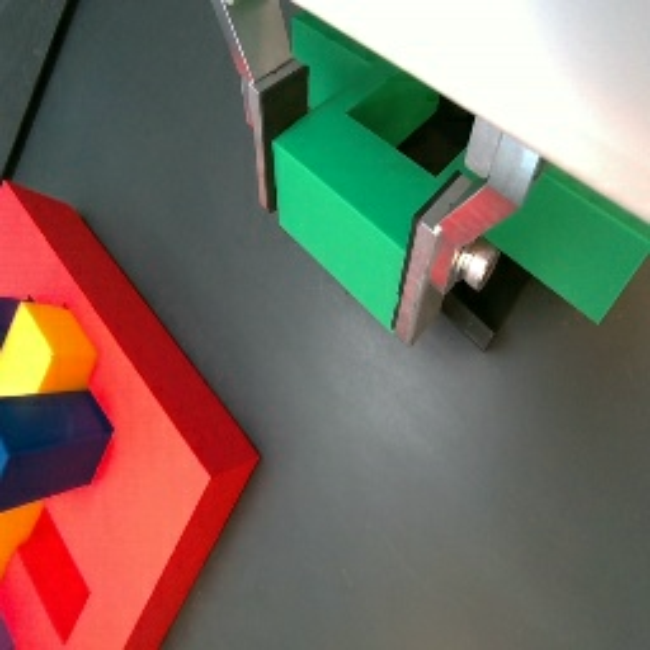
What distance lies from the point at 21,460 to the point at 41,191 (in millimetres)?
235

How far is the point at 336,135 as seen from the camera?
155 mm

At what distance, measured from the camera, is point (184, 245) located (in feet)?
0.928

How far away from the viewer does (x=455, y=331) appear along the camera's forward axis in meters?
0.211

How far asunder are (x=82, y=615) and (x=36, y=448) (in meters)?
0.093

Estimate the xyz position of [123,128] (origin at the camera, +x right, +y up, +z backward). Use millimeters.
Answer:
(-154, 119, -312)

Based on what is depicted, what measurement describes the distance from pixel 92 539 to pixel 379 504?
16.8 cm

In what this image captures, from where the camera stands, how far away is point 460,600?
203 millimetres

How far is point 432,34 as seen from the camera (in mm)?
70

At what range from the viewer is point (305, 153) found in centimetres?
15.0

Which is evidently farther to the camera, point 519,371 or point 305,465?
point 305,465

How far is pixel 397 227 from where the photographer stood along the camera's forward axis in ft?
0.433

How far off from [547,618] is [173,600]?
212 mm

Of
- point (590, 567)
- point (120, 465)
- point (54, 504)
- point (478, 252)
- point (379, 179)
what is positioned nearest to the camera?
point (478, 252)

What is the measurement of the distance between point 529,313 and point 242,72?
15.7 centimetres

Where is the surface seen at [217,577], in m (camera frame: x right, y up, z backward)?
(-0.066, -0.123, -0.260)

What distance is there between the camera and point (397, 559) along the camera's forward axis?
216 mm

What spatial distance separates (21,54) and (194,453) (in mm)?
318

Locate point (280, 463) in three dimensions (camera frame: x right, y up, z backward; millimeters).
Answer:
(-23, -63, -246)

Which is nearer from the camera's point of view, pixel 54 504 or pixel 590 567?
pixel 590 567

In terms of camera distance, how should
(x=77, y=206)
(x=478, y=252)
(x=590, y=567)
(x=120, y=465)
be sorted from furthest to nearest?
(x=77, y=206) → (x=120, y=465) → (x=590, y=567) → (x=478, y=252)

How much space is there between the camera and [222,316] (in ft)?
0.878

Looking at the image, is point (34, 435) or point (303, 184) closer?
point (303, 184)
